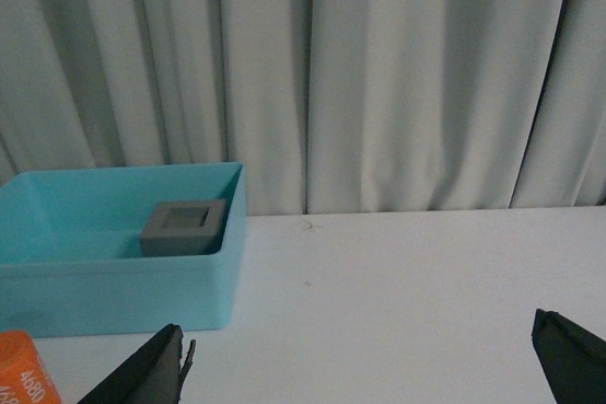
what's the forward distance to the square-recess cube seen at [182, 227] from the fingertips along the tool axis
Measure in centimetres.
36.4 centimetres ahead.
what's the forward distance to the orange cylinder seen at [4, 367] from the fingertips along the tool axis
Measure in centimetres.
16.2 centimetres ahead.
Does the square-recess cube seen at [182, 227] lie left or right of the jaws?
Pretty sure it's left.
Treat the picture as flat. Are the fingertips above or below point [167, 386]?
The fingertips appear above point [167, 386] in the picture.
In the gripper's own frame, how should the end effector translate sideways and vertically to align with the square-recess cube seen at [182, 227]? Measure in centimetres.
You'd move 15.3 centimetres left and 18.2 centimetres down.
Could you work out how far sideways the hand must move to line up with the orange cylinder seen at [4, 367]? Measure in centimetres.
Approximately 24.4 centimetres left.
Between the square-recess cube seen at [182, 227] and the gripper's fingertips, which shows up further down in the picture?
In the picture, the gripper's fingertips appear further down.
